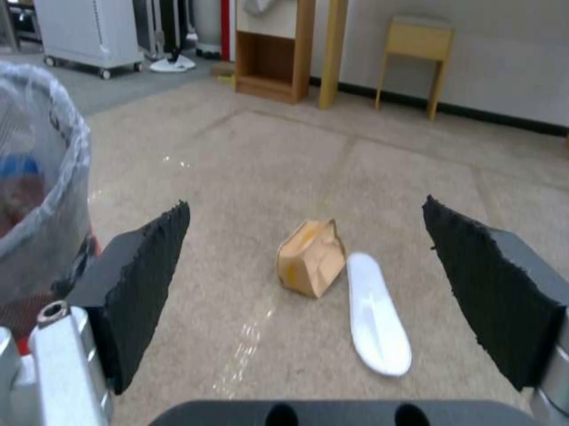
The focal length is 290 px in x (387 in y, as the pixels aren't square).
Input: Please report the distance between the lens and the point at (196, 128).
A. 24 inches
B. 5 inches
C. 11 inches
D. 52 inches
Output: D. 52 inches
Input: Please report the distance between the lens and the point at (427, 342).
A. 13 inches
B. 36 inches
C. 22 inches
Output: C. 22 inches
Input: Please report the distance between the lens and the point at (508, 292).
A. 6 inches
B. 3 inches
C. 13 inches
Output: B. 3 inches
